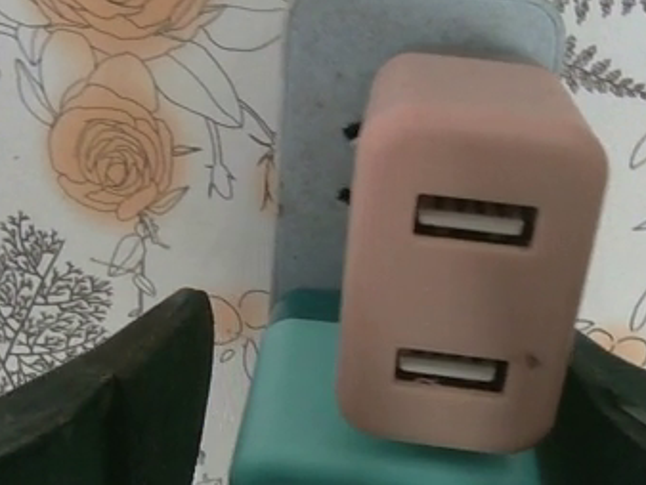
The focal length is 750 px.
Depth reading at the spot at (488, 350), in centimeters? about 8.3 cm
When you look at this photo, can you tell me which of the two, the spot at (404, 256) or the spot at (604, 270), is positioned farther away from the camera that took it? the spot at (604, 270)
What depth would a depth sensor at the camera report for the spot at (516, 428), in centimeters? about 8.7 cm
Could you figure out which of the spot at (394, 453) and the spot at (220, 235) is farther away? the spot at (220, 235)
Estimate the distance from the camera to the spot at (429, 443). Answer in centimeters. about 8.9 cm
